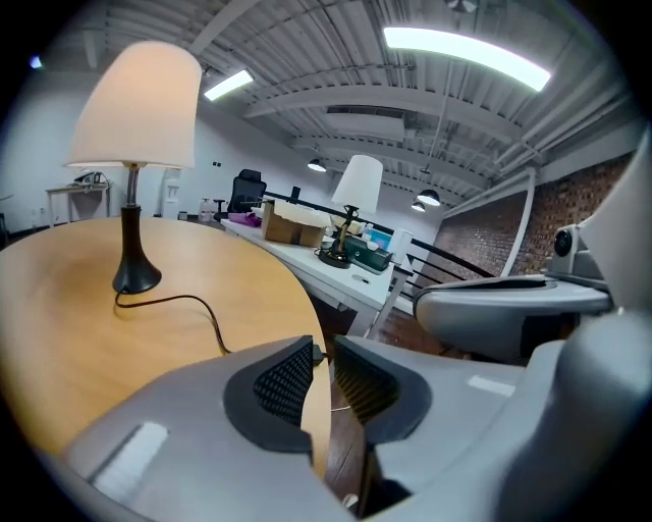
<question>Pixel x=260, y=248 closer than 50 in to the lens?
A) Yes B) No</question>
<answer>A</answer>
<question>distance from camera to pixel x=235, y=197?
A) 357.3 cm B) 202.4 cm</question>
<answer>B</answer>
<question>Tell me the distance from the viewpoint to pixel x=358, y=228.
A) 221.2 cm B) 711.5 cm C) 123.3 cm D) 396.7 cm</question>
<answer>C</answer>
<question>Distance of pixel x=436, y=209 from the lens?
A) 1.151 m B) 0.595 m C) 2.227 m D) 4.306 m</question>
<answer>D</answer>
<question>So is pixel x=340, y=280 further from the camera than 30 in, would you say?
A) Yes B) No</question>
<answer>B</answer>
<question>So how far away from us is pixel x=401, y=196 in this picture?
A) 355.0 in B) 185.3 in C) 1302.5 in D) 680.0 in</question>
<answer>B</answer>
